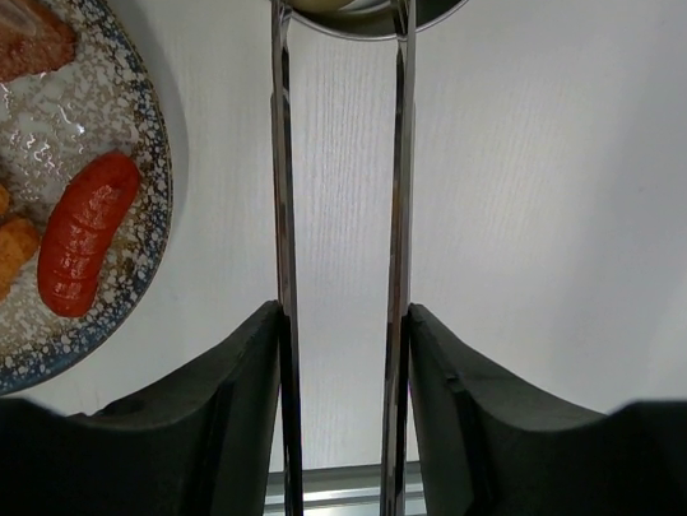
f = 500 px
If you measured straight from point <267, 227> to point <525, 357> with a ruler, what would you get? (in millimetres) 215 millimetres.
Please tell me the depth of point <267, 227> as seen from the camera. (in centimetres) 28 centimetres.
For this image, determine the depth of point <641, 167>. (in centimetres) 31 centimetres.
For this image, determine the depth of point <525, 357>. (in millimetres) 364 millimetres.
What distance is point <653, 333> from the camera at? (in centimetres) 38 centimetres.
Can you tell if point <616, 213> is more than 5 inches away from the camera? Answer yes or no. Yes.
